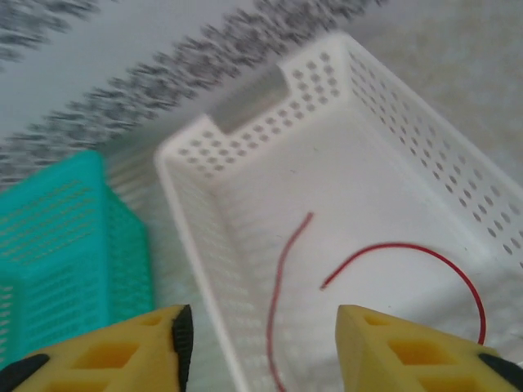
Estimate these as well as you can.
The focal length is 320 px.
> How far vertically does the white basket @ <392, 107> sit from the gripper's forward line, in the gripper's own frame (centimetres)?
2.4 centimeters up.
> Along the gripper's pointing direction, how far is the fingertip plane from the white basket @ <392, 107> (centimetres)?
21.1 centimeters.
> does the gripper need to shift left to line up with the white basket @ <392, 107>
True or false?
False.
